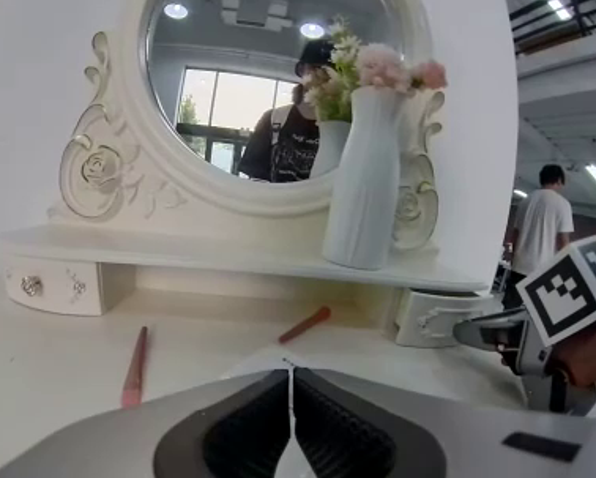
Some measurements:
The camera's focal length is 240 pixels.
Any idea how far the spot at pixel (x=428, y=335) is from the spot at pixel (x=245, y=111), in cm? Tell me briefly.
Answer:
Just about 42.8 cm.
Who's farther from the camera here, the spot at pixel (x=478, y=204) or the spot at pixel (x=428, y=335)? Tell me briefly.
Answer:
The spot at pixel (x=478, y=204) is more distant.
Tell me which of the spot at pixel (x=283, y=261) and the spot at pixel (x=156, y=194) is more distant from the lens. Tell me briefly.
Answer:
The more distant is the spot at pixel (x=156, y=194).
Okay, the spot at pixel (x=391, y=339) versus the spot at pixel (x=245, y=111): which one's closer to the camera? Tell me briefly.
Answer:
The spot at pixel (x=391, y=339).
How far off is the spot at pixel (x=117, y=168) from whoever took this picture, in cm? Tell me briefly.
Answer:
About 30.0 cm.
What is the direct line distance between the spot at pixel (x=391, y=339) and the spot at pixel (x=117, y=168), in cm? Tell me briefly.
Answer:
Estimated: 47.2 cm.
